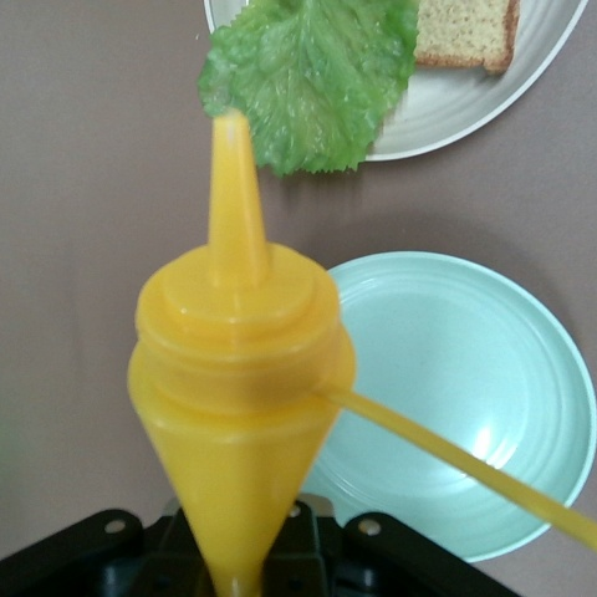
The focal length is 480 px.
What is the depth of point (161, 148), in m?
0.331
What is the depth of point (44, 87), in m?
0.351
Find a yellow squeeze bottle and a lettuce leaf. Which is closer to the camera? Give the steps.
Yellow squeeze bottle: pixel (243, 347), depth ~ 8.7 cm
Lettuce leaf: pixel (315, 69), depth ~ 24.2 cm
Compare the depths: 8.7 < 24.2
Closer: yellow squeeze bottle
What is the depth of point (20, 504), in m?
0.468
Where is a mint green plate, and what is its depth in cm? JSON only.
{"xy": [460, 351], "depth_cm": 28.7}
